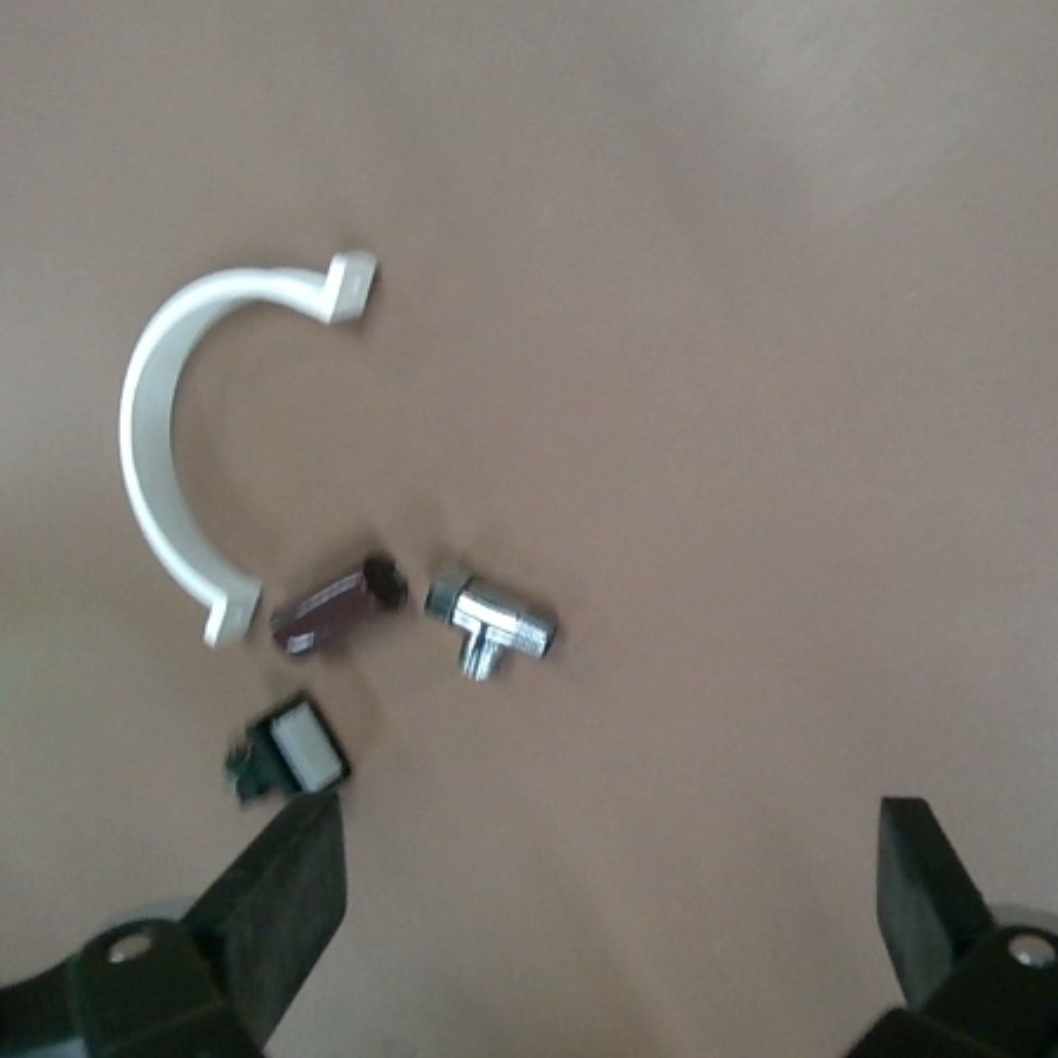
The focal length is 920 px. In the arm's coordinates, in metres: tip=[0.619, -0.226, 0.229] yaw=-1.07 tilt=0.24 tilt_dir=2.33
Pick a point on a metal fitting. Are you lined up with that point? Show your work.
Metal fitting: at (491, 625)
Going straight down, the gripper lands at: (767, 570)
Offset right in the picture ≈ -0.121 m
Offset up in the picture ≈ -0.027 m
Picture right, in the arm's axes = (cos(yaw), sin(yaw)) = (cos(-1.07), sin(-1.07)) = (0.480, -0.877)
Picture up, in the arm's axes = (-sin(yaw), cos(yaw)) = (0.877, 0.480)
Move = offset right × picture right + offset up × picture up = -0.121 × (0.480, -0.877) + (-0.027) × (0.877, 0.480) = (-0.082, 0.093) m
Goal = tip + move = (0.619, -0.226) + (-0.082, 0.093) = (0.537, -0.133) m
Length of the move = √((-0.082)² + 0.093²) = 0.124 m
Lined up (within 0.02 m)? 0.124 ≥ 0.02, so no
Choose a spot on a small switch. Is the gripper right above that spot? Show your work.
Small switch: at (293, 752)
Going straight down, the gripper lands at: (767, 570)
Offset right in the picture ≈ -0.225 m
Offset up in the picture ≈ -0.095 m
Picture right, in the arm's axes = (cos(yaw), sin(yaw)) = (cos(-1.07), sin(-1.07)) = (0.480, -0.877)
Picture up, in the arm's axes = (-sin(yaw), cos(yaw)) = (0.877, 0.480)
Move = offset right × picture right + offset up × picture up = -0.225 × (0.480, -0.877) + (-0.095) × (0.877, 0.480) = (-0.191, 0.152) m
Goal = tip + move = (0.619, -0.226) + (-0.191, 0.152) = (0.428, -0.074) m
Length of the move = √((-0.191)² + 0.152²) = 0.244 m
Lined up (within 0.02 m)? 0.244 ≥ 0.02, so no
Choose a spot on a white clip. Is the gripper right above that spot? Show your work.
White clip: at (166, 434)
Going straight down, the gripper lands at: (767, 570)
Offset right in the picture ≈ -0.297 m
Offset up in the picture ≈ 0.057 m
Picture right, in the arm's axes = (cos(yaw), sin(yaw)) = (cos(-1.07), sin(-1.07)) = (0.480, -0.877)
Picture up, in the arm's axes = (-sin(yaw), cos(yaw)) = (0.877, 0.480)
Move = offset right × picture right + offset up × picture up = -0.297 × (0.480, -0.877) + 0.057 × (0.877, 0.480) = (-0.093, 0.288) m
Goal = tip + move = (0.619, -0.226) + (-0.093, 0.288) = (0.526, 0.062) m
Length of the move = √((-0.093)² + 0.288²) = 0.303 m
Lined up (within 0.02 m)? 0.303 ≥ 0.02, so no
